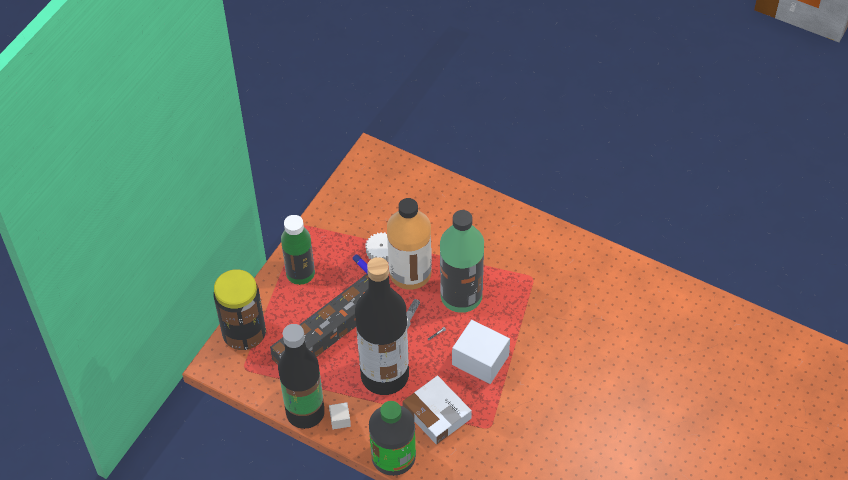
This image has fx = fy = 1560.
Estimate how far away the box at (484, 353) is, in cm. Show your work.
Actual size ≈ 7.9 cm
Edge pixels: (457, 340), (503, 362)
Size in pixels = √((503 - 457)² + (362 - 340)²) = 51 px
Depth = focal length · actual size / size in pixels = 1560 · 7.9 / 51 = 241.6 cm
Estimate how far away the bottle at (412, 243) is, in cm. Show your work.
Actual size ≈ 6.6 cm
Edge pixels: (388, 244), (430, 243)
Size in pixels = √((430 - 388)² + (244 - 243)²) = 42 px
Depth = focal length · actual size / size in pixels = 1560 · 6.6 / 42 = 245.1 cm
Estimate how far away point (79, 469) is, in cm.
305.2
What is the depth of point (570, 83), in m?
3.605
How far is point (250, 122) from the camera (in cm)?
355.0
